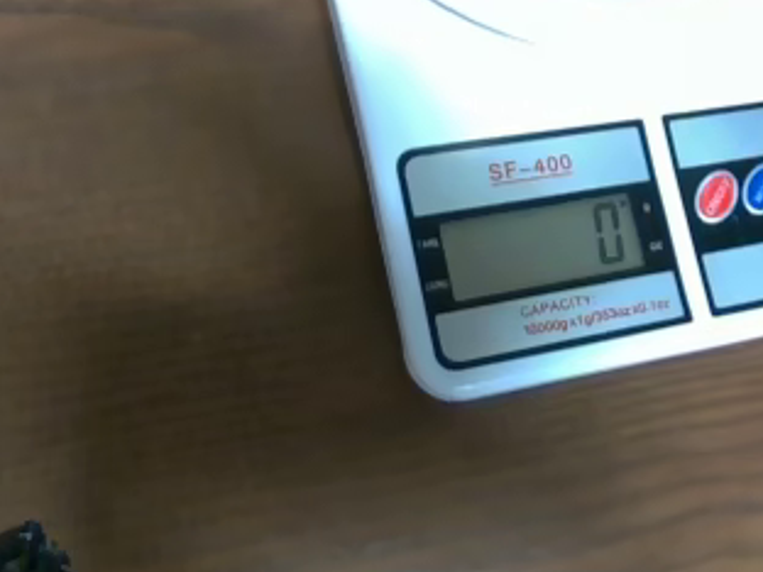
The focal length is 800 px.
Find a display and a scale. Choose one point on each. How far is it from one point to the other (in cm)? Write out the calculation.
Display: pixel (561, 243), depth ≈ 20.2 cm
Scale: pixel (637, 157), depth ≈ 21.0 cm
Offset across the image ≈ 3.1 cm
Depth offset = 21.0 − 20.2 = 0.8 cm
Distance = √(offset across the image² + depth offset²) = √(3.1² + 0.8²) = 3.2 cm
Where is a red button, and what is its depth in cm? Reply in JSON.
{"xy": [720, 187], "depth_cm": 21.3}
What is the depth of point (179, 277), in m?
0.200
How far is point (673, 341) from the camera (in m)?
0.204
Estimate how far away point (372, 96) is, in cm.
20.0
